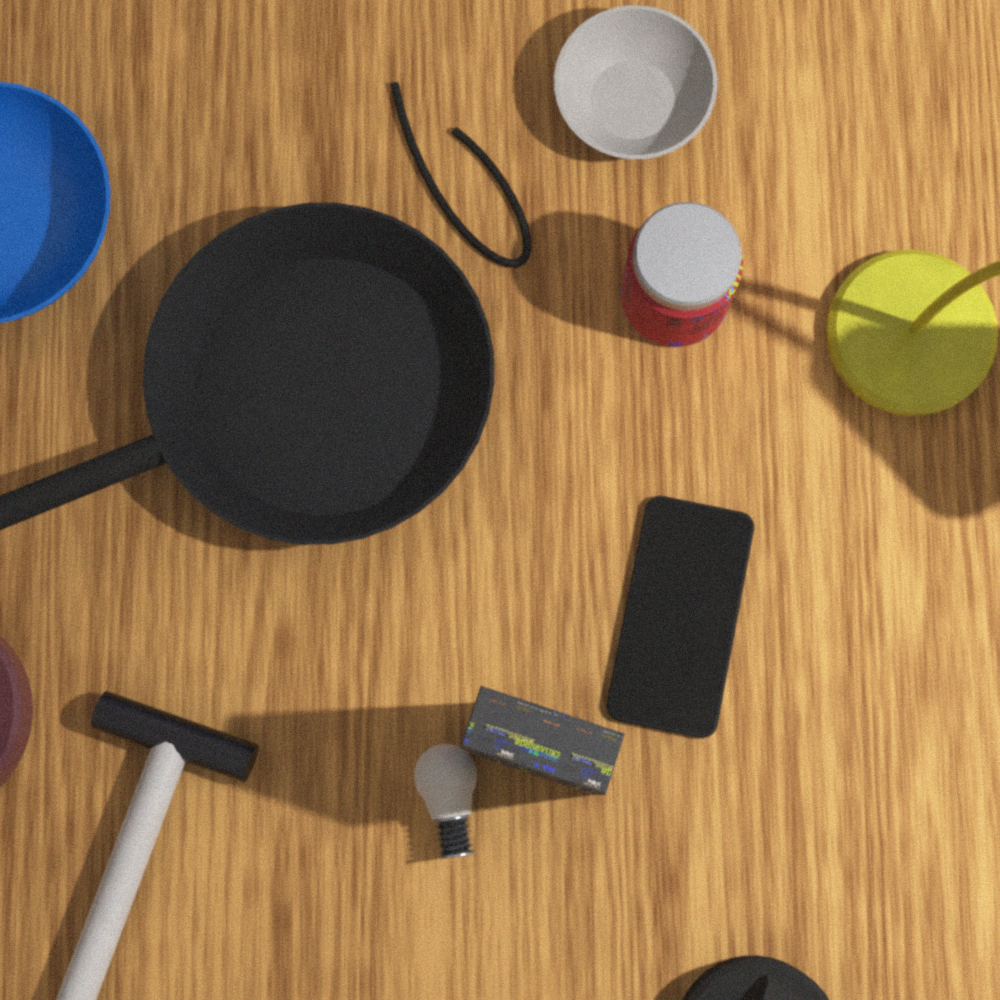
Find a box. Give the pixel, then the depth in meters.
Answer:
(542, 741), 0.987 meters

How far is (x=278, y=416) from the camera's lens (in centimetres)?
119.8

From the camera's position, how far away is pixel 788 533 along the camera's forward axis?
1183 millimetres

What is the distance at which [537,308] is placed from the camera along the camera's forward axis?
3.980ft

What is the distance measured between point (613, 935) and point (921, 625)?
0.297 metres

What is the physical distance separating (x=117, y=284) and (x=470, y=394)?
269mm

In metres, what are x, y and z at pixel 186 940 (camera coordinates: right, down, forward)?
(-0.209, 0.294, 1.141)

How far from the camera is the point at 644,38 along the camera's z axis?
4.039 ft

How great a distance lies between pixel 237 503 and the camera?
1.167 meters

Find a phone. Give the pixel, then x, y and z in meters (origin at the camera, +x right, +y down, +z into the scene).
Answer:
(680,617), at (0.123, 0.080, 1.166)

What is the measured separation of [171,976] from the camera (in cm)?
113.8

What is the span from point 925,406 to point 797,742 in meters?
0.248

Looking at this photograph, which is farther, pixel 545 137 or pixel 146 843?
pixel 545 137

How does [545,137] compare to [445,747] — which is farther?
[545,137]

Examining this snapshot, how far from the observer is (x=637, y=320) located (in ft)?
3.871

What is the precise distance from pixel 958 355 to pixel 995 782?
0.293 metres

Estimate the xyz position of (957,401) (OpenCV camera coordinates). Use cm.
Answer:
(31.7, -6.8, 118.3)

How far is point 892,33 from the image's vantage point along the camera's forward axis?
1245 mm
